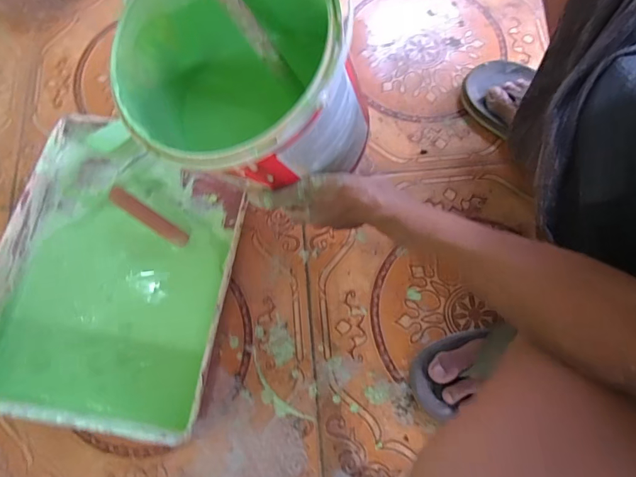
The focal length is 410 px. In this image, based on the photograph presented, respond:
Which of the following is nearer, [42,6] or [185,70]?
[185,70]

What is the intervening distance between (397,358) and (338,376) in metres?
0.074

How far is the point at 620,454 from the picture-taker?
0.696 ft

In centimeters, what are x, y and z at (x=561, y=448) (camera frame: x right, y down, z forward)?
(12.8, 11.0, 21.6)

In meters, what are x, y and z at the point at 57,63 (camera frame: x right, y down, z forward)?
(-0.409, -0.275, 0.654)

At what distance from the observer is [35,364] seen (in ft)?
1.590

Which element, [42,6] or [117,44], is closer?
[117,44]

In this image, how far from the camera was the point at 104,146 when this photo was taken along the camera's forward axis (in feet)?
1.669

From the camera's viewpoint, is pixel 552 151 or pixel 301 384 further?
pixel 301 384

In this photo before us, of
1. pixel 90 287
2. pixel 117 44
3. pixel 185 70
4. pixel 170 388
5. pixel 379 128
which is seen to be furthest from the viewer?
pixel 379 128

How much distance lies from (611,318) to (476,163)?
365 mm

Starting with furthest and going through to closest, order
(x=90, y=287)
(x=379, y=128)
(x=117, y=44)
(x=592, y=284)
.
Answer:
(x=379, y=128) > (x=90, y=287) > (x=117, y=44) > (x=592, y=284)

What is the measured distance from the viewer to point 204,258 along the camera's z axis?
512 mm

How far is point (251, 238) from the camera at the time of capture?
55.0cm

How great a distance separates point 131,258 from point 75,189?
128 millimetres

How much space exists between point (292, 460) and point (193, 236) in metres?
0.289

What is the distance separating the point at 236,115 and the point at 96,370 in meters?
0.332

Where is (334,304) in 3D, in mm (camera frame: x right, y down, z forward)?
(20, 82, 518)

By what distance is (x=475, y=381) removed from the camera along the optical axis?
0.460 meters

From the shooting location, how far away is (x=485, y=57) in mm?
623

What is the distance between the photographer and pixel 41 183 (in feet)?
1.724

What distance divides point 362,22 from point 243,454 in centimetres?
62.1

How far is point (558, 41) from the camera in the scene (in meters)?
0.377
